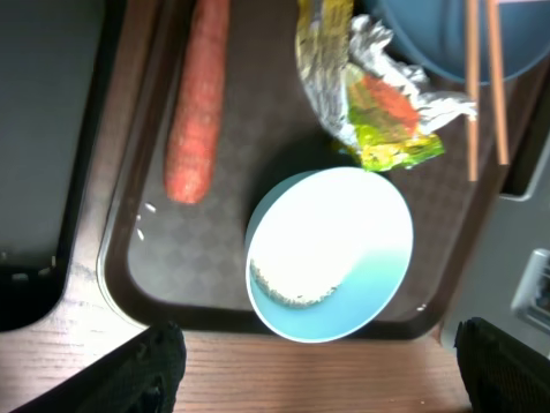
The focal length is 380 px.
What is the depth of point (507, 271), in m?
0.34
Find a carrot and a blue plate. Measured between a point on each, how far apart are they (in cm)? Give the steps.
Carrot: at (197, 112), depth ≈ 20.0 cm
Blue plate: at (426, 20), depth ≈ 27.2 cm
Offset in the image plane ≈ 16.7 cm
Depth offset = 27.2 − 20.0 = 7.2 cm
Straight-line distance = √(offset in the image plane² + depth offset²) = √(16.7² + 7.2²) = 18.2 cm
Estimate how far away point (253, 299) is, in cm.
21.9
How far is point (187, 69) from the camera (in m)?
0.20
